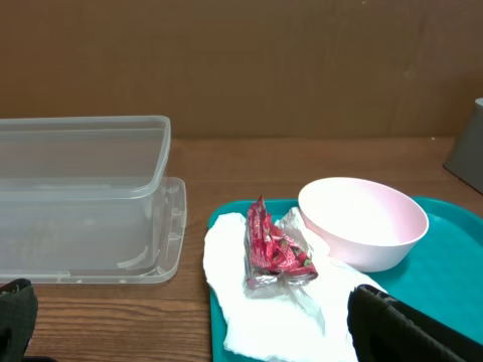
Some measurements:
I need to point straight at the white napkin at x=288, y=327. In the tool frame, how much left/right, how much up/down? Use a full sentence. The alignment correction needed for the white napkin at x=288, y=327 in the gripper's frame is 7.4 cm to the right and 14.2 cm down.
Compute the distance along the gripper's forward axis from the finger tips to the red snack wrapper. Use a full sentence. Counting only the direction the gripper points, the red snack wrapper is ahead of the jaw tips by 16.4 cm.
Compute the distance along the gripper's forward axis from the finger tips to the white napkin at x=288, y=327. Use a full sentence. Counting only the direction the gripper points, the white napkin is ahead of the jaw tips by 10.8 cm.
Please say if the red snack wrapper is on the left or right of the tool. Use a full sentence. The red snack wrapper is positioned to the gripper's right.
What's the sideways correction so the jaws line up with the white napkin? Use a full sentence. Seen from the wrist camera, the white napkin is offset from the fingertips by 7.4 cm to the right.
